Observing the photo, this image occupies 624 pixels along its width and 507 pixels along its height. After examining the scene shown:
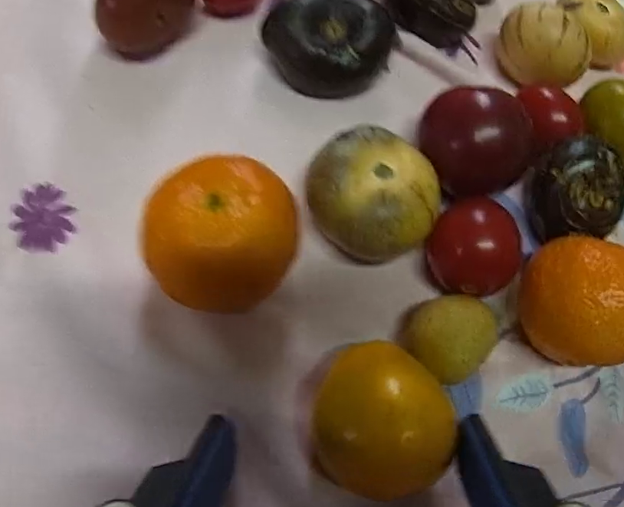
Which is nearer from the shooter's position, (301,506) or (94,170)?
(301,506)

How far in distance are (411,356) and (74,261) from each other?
10.9 cm

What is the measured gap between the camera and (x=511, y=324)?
14.7 centimetres

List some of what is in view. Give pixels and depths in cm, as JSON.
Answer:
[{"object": "small tan-green round fruit", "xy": [451, 334], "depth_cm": 12.7}, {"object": "smooth yellow-orange round fruit", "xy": [382, 422], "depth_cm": 10.6}]

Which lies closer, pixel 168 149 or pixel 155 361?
pixel 155 361

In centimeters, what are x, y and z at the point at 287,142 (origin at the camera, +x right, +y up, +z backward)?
(-0.9, 3.9, -16.3)

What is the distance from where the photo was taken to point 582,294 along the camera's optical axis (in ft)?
0.387

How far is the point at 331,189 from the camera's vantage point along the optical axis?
133 mm

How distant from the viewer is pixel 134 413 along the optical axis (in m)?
0.127

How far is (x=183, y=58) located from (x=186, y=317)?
102 millimetres

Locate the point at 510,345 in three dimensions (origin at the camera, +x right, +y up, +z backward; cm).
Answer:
(6.6, -3.0, -14.5)

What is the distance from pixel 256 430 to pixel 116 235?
7.6cm

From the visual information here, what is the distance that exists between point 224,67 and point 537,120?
4.70 inches

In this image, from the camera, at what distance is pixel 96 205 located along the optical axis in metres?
0.147

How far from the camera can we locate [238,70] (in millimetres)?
171

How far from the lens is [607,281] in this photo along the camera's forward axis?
0.118m

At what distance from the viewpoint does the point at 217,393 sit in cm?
13.2
